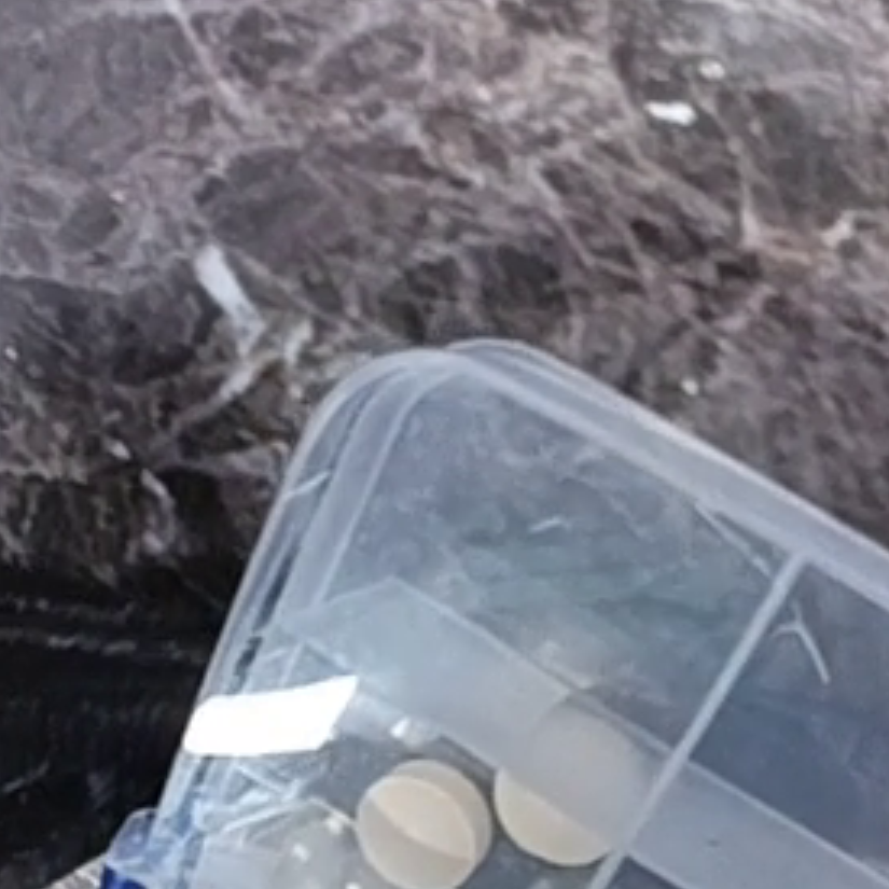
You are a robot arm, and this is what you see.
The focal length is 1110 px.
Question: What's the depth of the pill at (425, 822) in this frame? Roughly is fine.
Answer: about 10 cm

